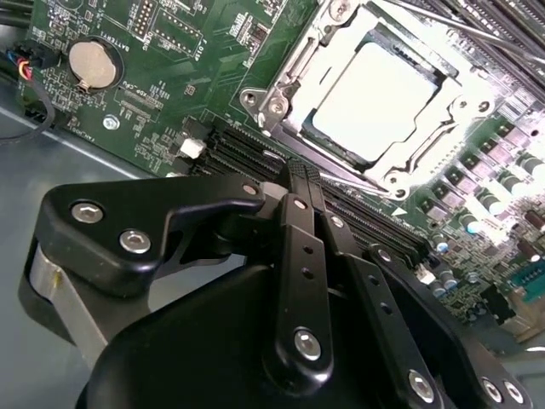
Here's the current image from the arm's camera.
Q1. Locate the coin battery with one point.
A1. x=91, y=64

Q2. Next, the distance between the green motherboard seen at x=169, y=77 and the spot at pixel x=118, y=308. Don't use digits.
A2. Twelve centimetres

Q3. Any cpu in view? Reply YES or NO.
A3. YES

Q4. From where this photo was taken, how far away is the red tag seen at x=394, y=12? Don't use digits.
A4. Not in this picture

